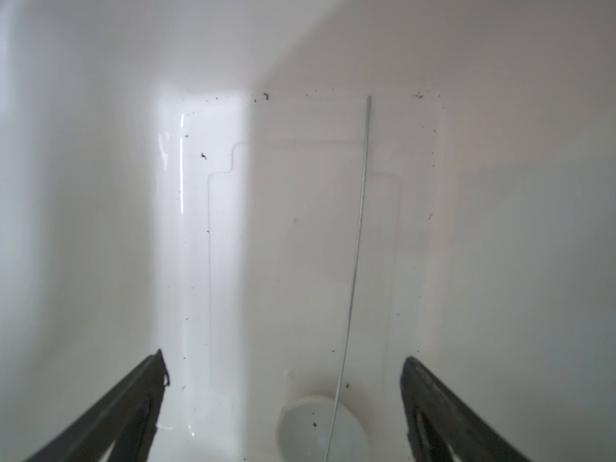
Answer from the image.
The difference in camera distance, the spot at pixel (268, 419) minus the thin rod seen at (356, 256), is 0.034 metres.
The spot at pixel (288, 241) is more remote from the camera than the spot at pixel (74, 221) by 0.069 metres.
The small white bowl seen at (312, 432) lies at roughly 0.208 metres from the camera.
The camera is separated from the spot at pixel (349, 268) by 0.187 metres.
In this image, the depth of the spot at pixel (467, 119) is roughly 0.166 metres.
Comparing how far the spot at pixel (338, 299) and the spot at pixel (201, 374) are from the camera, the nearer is the spot at pixel (338, 299).
